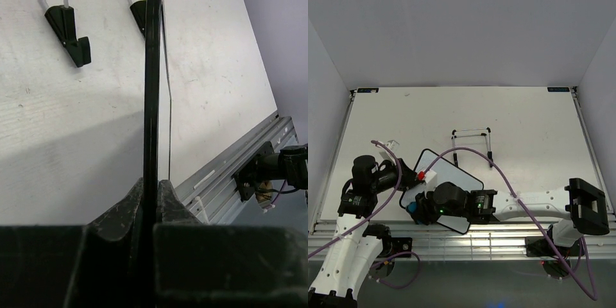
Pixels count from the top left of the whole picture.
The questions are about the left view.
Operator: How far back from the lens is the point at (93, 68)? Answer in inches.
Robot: approximately 13.5 inches
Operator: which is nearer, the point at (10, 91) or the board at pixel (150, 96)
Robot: the board at pixel (150, 96)
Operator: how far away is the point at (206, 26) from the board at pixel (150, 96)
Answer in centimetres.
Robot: approximately 53.0 centimetres
